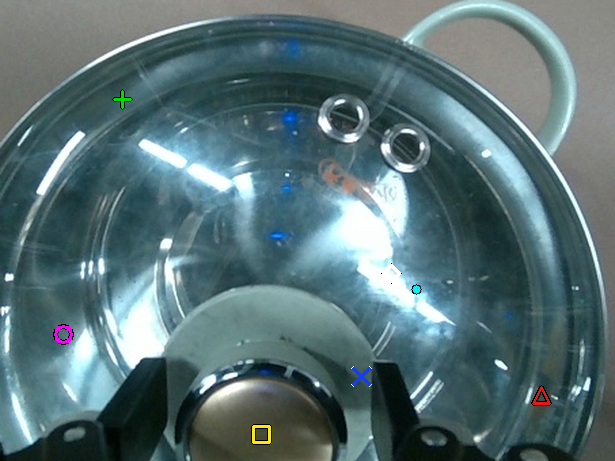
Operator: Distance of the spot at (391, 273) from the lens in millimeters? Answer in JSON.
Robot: {"value_mm": 264}
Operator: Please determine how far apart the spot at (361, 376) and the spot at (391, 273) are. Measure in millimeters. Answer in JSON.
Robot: {"value_mm": 109}
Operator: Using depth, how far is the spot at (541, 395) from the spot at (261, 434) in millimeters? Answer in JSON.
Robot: {"value_mm": 124}
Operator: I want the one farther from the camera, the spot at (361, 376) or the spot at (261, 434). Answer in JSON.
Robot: {"value": "spot at (361, 376)"}
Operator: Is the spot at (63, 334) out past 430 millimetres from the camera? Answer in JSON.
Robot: {"value": false}
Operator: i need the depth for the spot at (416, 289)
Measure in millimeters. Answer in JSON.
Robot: {"value_mm": 259}
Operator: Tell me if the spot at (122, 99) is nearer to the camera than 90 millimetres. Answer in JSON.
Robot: {"value": false}
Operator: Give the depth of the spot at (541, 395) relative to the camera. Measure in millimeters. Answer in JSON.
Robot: {"value_mm": 206}
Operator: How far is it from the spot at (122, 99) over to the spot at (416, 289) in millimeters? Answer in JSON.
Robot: {"value_mm": 160}
